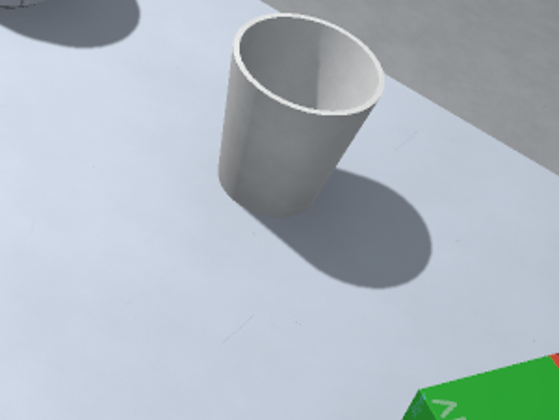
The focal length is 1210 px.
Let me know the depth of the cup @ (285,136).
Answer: Looks like 56.1 cm.
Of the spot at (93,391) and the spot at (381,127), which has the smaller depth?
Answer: The spot at (93,391), I think.
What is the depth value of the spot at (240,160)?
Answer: Maybe 58.8 cm.
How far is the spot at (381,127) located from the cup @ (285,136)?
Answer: It's about 13.4 cm.
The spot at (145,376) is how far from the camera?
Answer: 52.1 cm.
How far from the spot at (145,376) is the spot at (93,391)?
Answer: Straight line: 2.4 cm.
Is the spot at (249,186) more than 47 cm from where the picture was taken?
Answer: Yes.
